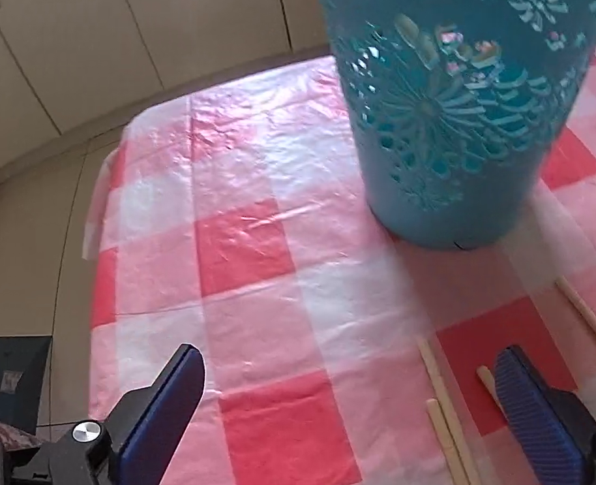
Operator: How far from the surface at (x=466, y=426) is the surface at (x=104, y=130)? Tell me briefly.
Robot: Close to 123.5cm.
Operator: What is the depth value of the surface at (x=466, y=426)? Tell me briefly.
Robot: Somewhere near 15.3cm.
Operator: what's the real distance the surface at (x=246, y=310) to the surface at (x=263, y=339)
Tell me briefly.
Robot: approx 1.9cm
Operator: Which has the larger depth value, the surface at (x=263, y=339) or the surface at (x=104, y=130)? Answer in a sentence.
Robot: The surface at (x=104, y=130) is the more distant one.
Operator: distance from camera to the surface at (x=332, y=93)? Tell me briefly.
Robot: Approximately 30.2cm.
Operator: Tell me the distance between the camera and the surface at (x=301, y=450). Tell me briefly.
Robot: 16.2cm.
Operator: Looking at this photo, what's the depth of the surface at (x=246, y=310)? Tell me briefly.
Robot: Approximately 20.9cm.
